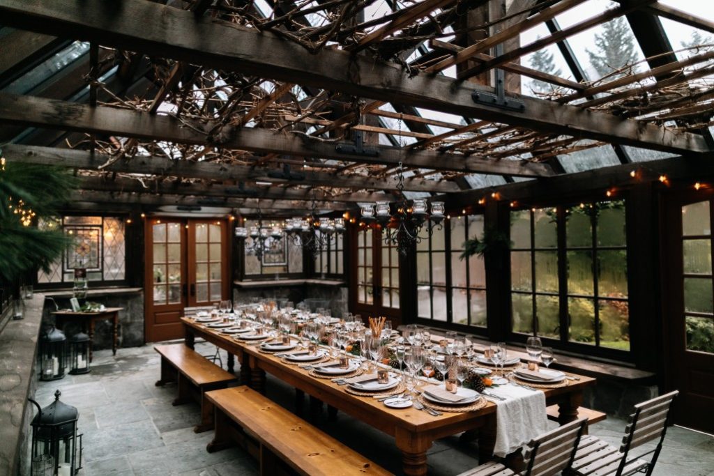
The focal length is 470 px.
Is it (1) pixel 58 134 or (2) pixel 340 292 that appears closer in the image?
(1) pixel 58 134

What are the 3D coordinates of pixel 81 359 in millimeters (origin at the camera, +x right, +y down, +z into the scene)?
(-4133, 1818, 6984)

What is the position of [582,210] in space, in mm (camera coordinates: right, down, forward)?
(2615, -323, 5402)

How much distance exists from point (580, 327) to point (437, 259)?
2.56 meters

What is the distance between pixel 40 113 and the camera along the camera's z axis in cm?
292

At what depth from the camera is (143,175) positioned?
6125mm

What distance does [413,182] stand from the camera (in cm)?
627

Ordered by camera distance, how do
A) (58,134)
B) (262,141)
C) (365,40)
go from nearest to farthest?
(365,40) < (262,141) < (58,134)

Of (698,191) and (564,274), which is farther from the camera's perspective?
(564,274)

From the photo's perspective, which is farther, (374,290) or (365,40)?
(374,290)

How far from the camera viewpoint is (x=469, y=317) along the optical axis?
22.4 ft

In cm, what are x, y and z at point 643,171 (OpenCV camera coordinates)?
(291, -68, 472)

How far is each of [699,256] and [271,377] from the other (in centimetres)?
525

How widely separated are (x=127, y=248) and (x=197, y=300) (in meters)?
1.71

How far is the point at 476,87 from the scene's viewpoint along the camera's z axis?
2.76 m

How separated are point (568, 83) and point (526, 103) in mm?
286

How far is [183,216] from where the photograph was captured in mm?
9477

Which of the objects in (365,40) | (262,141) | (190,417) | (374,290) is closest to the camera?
(365,40)

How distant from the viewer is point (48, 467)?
8.69 ft

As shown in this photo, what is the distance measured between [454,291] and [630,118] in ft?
13.1

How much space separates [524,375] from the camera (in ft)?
10.9

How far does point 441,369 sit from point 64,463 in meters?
2.72

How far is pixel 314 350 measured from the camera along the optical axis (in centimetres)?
410
